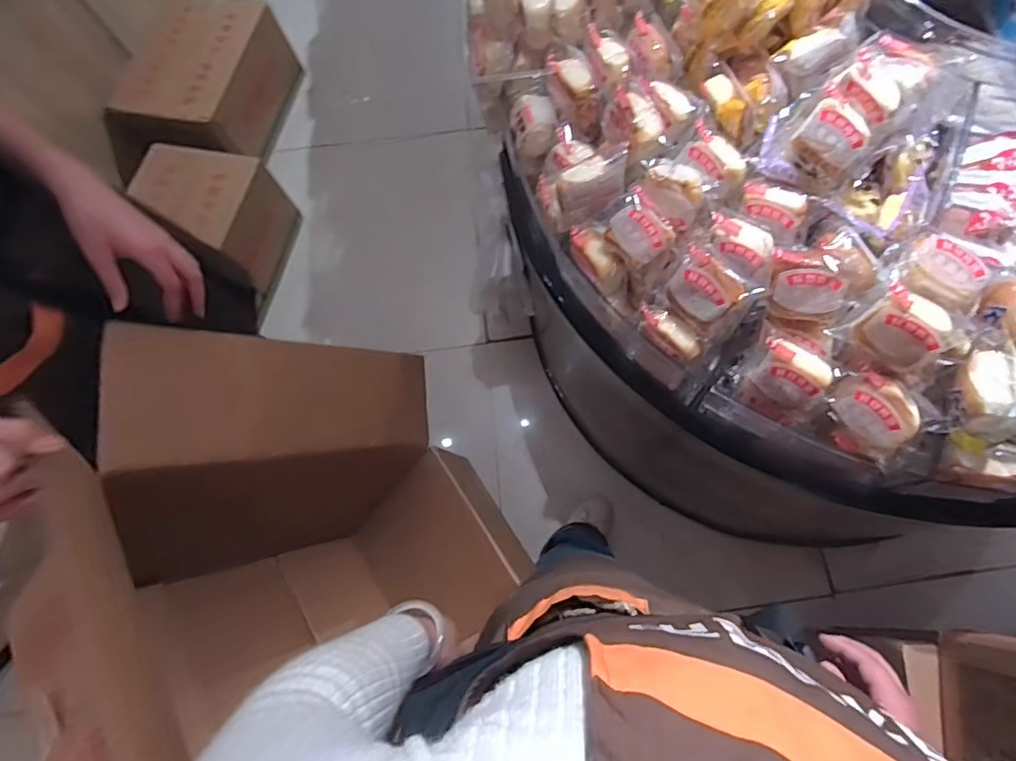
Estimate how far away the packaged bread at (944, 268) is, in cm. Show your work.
Opposite edges: (909, 250), (984, 290)
Physical span: about 9.7 cm
Apparent span = sqrt((984 - 909)^2 + (290 - 250)^2) = 85 px
Focal length: about 560 px
Depth = focal length * physical span / apparent span = 560 * 9.7 / 85 = 63.9 cm
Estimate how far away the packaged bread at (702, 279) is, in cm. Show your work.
Opposite edges: (683, 255), (742, 303)
Physical span: about 9.7 cm
Apparent span = sqrt((742 - 683)^2 + (303 - 255)^2) = 76 px
Depth = focal length * physical span / apparent span = 560 * 9.7 / 76 = 71.5 cm
